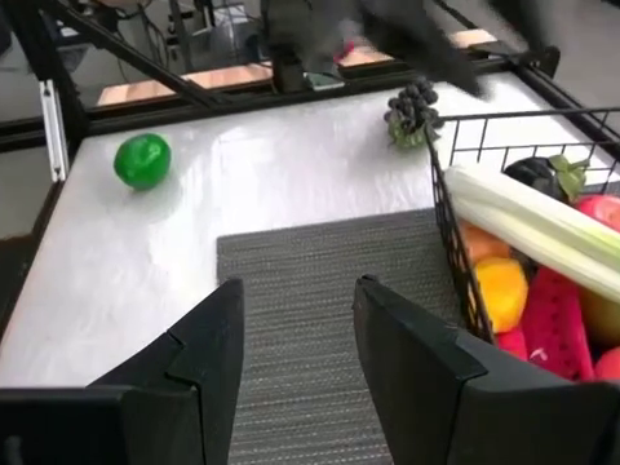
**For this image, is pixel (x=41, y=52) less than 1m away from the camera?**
yes

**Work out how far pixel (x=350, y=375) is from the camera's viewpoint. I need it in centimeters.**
36.6cm

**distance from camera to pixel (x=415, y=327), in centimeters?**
7.7cm

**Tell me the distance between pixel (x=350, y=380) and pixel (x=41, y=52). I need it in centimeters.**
60.4cm

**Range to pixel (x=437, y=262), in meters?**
0.449m

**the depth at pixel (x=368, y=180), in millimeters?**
549mm

